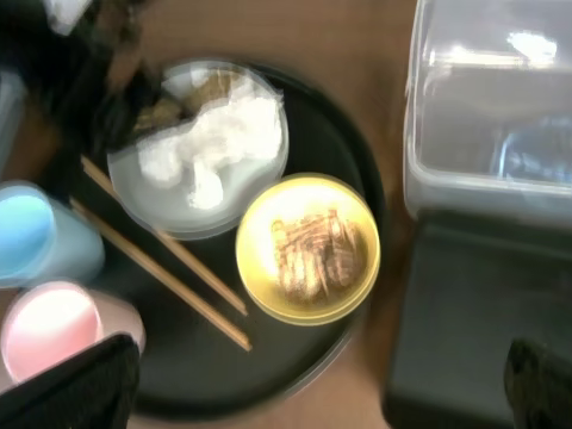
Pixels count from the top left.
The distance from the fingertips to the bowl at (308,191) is 10.3in.
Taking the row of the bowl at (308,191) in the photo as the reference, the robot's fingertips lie below it.
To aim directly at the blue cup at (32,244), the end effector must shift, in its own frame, down.
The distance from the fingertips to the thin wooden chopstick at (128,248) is 13.6in.
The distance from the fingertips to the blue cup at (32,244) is 14.1in.
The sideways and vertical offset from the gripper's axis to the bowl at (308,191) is 0.5in to the left and 2.2in down.
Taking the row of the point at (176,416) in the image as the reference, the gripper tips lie above it.
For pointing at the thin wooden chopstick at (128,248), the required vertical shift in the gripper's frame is down.
